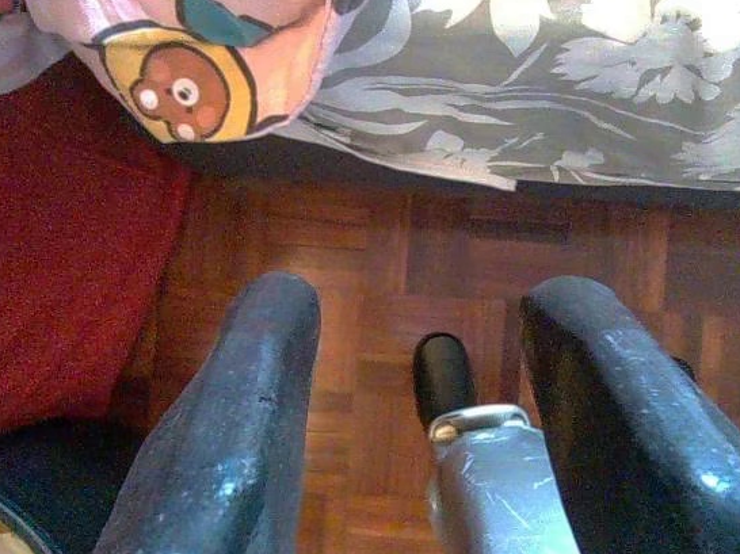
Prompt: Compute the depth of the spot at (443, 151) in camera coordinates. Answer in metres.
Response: 0.450 m.

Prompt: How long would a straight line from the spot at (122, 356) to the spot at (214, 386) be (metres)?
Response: 0.623 m.

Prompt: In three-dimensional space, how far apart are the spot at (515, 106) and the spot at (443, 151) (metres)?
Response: 0.094 m.

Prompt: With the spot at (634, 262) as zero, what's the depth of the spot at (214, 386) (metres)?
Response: -0.613 m.

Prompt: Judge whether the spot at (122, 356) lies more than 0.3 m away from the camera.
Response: Yes.

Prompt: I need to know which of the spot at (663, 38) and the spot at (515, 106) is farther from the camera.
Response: The spot at (515, 106).

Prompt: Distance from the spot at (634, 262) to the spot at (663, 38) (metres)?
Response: 0.447 m.

